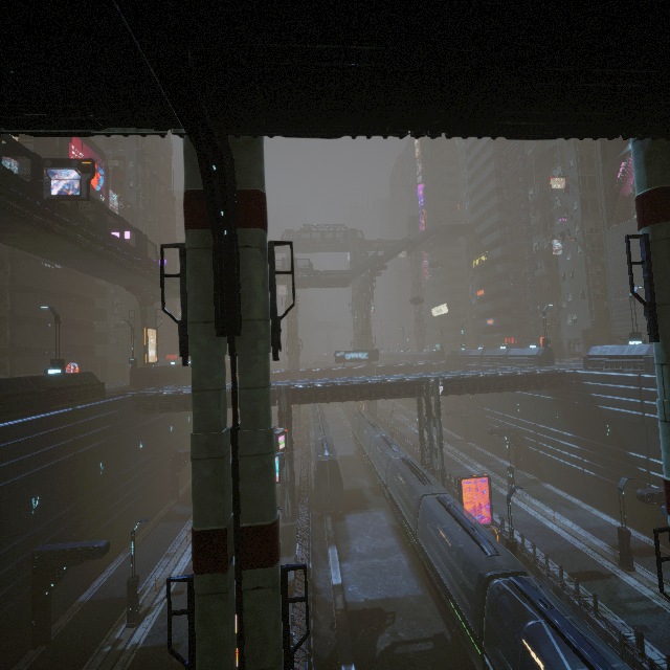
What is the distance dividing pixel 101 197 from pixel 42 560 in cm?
3874

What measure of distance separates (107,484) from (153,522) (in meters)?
8.66

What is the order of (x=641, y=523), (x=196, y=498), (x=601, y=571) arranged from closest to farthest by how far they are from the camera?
1. (x=196, y=498)
2. (x=601, y=571)
3. (x=641, y=523)

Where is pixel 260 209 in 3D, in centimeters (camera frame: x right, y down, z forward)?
(-207, -346, 927)

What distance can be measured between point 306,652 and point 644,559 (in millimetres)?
22693

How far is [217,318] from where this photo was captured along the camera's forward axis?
882 cm

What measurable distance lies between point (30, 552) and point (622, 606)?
31971mm

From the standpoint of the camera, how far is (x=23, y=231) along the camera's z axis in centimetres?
2112

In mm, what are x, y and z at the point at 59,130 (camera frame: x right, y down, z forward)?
(-6571, -4876, 7980)

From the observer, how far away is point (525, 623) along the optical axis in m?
14.4

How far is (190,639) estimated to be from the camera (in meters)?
8.77

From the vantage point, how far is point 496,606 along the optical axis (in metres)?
14.3

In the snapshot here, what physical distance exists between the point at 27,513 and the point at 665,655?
32040mm

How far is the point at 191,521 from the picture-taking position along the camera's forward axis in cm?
3036

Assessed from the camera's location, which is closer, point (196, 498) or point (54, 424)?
point (196, 498)

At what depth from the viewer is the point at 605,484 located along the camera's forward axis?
27.9 meters

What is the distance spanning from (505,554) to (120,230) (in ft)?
129

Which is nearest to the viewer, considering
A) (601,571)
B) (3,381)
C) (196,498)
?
(196,498)

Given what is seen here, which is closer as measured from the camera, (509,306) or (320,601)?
(320,601)

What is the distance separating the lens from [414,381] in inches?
1192

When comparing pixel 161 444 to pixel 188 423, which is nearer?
pixel 161 444

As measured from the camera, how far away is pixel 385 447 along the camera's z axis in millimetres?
38719

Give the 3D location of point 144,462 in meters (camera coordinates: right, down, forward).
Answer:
(-17.08, 11.43, 30.11)
